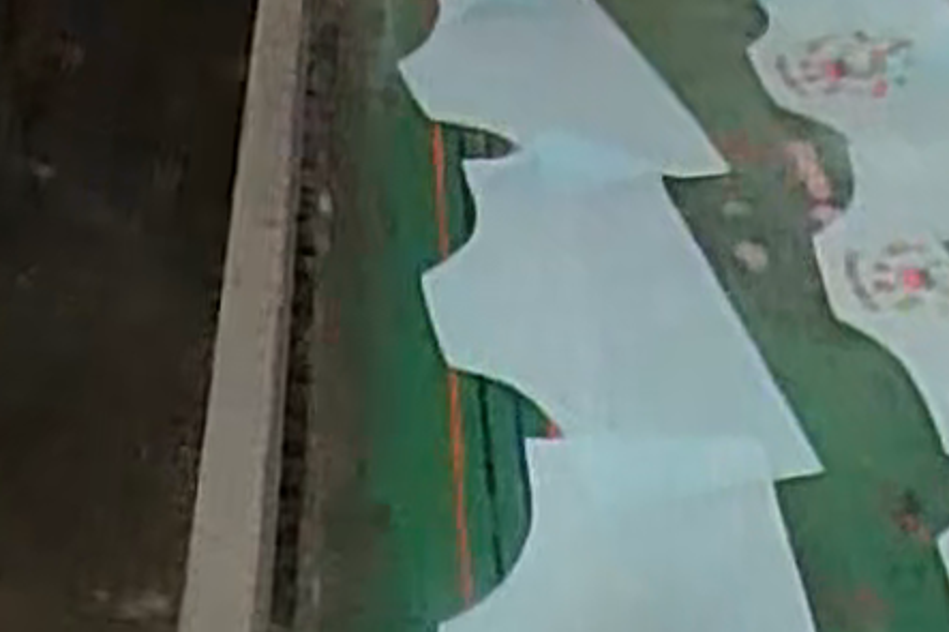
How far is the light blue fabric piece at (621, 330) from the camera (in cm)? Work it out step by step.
Endpoints: (425, 304), (810, 444)
Physical size ≈ 22.0 cm
Apparent size = √((810 − 425)² + (444 − 304)²) = 410 px
Focal length ≈ 1680 px
Depth = focal length × physical size ÷ apparent size = 1680 × 22.0 ÷ 410 = 90.1 cm
